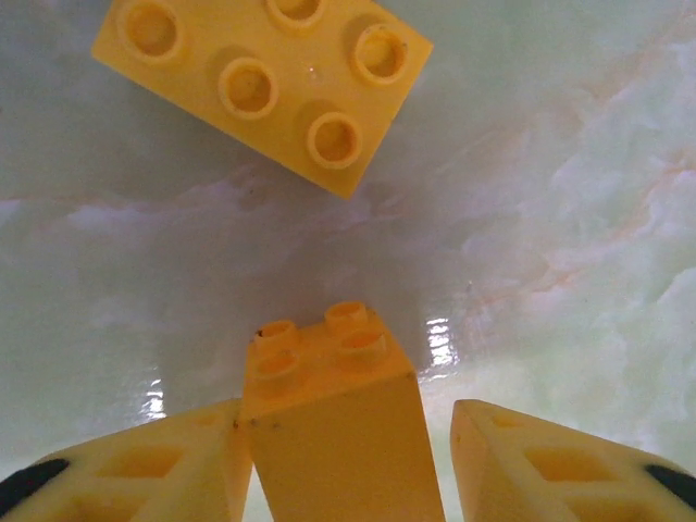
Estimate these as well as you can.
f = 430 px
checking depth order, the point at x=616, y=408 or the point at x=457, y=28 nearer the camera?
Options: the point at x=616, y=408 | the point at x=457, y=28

the point at x=457, y=28

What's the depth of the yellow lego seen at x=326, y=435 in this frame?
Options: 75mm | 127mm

75mm

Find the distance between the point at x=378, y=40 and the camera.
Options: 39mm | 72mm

72mm

